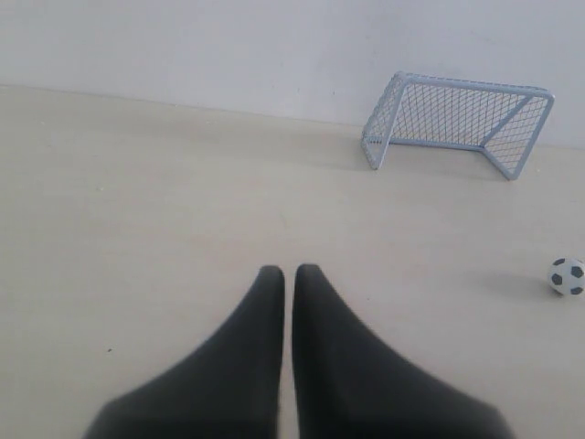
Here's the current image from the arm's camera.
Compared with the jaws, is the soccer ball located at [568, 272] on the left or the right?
right
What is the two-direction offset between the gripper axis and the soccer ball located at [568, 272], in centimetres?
right 24.4 centimeters and down 13.0 centimeters
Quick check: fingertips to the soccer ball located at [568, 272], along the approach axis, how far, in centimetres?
25.5 centimeters
